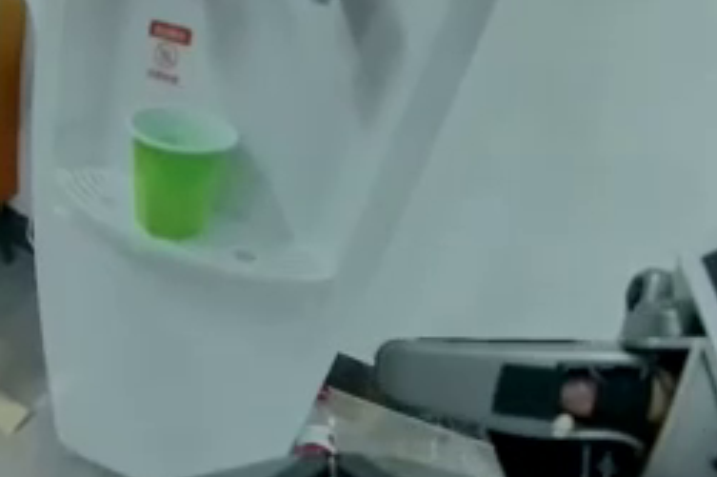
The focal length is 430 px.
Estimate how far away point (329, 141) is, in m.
0.302
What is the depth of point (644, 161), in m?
0.529
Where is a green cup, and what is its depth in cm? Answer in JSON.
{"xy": [184, 178], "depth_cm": 26.0}
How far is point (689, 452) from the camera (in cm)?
10.3
